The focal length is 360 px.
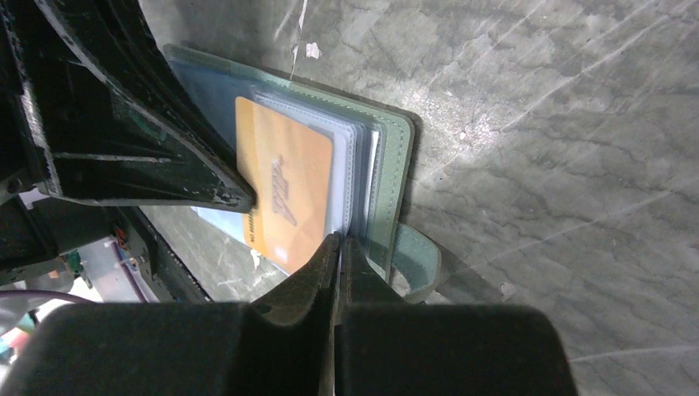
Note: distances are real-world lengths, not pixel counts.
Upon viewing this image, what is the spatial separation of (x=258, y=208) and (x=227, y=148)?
32 mm

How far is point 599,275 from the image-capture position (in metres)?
0.10

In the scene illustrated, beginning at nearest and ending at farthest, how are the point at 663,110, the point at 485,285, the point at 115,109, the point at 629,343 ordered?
the point at 663,110
the point at 629,343
the point at 485,285
the point at 115,109

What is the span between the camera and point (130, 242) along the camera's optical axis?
0.41m

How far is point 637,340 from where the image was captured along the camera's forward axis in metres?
0.10

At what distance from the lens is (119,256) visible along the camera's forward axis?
1.608ft

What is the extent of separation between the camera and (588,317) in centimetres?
10.5

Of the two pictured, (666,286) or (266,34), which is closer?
(666,286)

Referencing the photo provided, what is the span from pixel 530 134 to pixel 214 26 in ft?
0.50

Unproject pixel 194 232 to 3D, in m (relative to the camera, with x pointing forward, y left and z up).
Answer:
(0.288, 0.131, -0.029)

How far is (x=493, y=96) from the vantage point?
0.10m

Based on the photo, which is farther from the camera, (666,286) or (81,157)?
(81,157)

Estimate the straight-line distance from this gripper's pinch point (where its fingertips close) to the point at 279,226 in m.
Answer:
0.04

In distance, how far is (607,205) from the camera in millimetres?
91

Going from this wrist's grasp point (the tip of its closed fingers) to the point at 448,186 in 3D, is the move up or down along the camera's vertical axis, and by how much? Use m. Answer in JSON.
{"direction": "up", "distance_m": 0.022}

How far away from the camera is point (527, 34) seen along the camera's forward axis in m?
0.09

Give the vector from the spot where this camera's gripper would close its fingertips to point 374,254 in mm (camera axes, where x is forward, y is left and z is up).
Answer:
(-1, -13, -5)

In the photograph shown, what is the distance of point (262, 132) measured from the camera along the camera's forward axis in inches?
6.14

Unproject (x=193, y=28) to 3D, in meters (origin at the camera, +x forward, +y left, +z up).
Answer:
(0.184, 0.085, 0.087)

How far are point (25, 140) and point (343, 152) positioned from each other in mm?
128

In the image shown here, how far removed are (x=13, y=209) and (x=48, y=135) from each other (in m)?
0.29

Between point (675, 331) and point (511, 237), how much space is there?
4.5cm

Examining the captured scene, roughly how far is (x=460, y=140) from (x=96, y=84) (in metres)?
0.14

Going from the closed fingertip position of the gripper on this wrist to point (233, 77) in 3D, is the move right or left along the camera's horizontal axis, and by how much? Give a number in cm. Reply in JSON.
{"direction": "left", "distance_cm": 5.0}

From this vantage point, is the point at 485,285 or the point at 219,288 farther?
the point at 219,288

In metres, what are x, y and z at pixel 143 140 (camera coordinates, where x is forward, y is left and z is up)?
(0.156, 0.093, 0.024)

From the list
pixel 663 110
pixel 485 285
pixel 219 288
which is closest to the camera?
pixel 663 110
